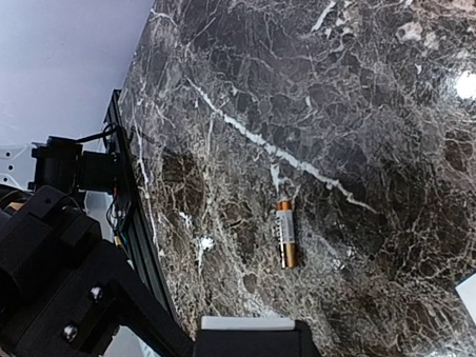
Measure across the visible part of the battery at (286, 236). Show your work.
Real size ≈ 4.3 cm
Endpoints: (282, 200), (290, 268)
Size in the image = √((290 − 282)² + (268 − 200)²) = 68 px
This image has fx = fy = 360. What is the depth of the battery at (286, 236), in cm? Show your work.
Distance = focal length × real size / size in the image = 360 × 4.3 / 68 = 22.8 cm
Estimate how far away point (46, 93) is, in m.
0.61
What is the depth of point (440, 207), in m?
0.15
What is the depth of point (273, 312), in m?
0.24
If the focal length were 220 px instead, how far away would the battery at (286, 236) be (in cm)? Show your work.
Distance = focal length × real size / size in the image = 220 × 4.3 / 68 = 13.9 cm
